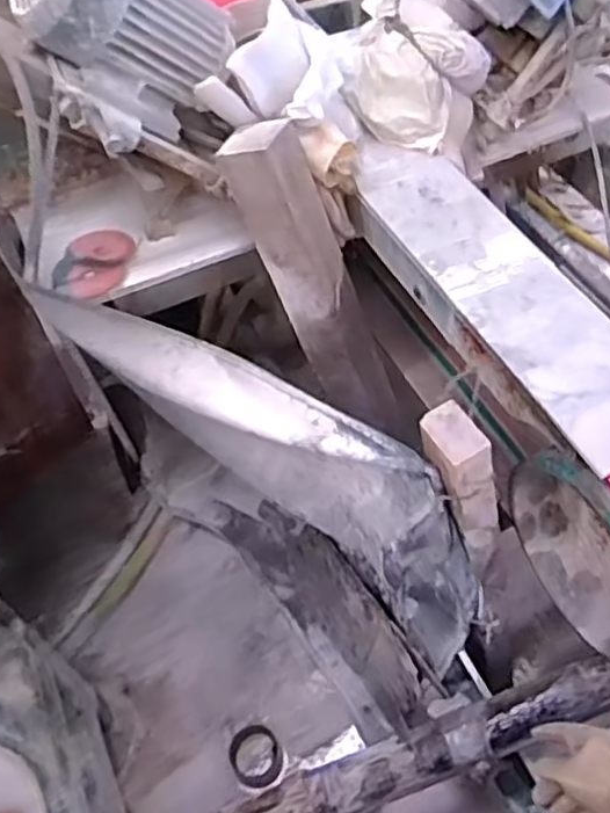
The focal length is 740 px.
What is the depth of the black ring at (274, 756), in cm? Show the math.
Edges: (256, 723), (256, 789)
Physical size ≈ 11.2 cm
Size in the image = 789 - 723 = 66 px
Distance from the camera = focal length * physical size / size in the image = 740 * 11.2 / 66 = 125.6 cm
